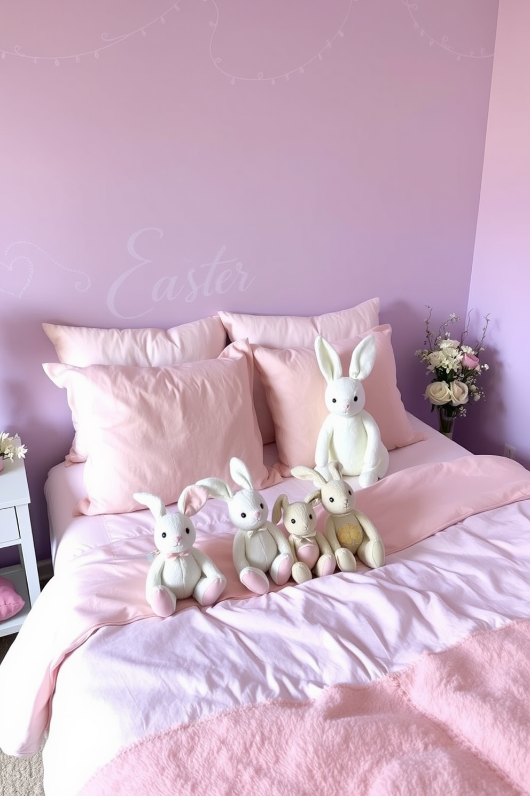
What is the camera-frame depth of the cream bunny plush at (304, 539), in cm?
151.4
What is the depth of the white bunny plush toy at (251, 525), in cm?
148.3
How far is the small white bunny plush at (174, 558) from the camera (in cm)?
140.5
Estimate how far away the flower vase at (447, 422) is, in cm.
253.1
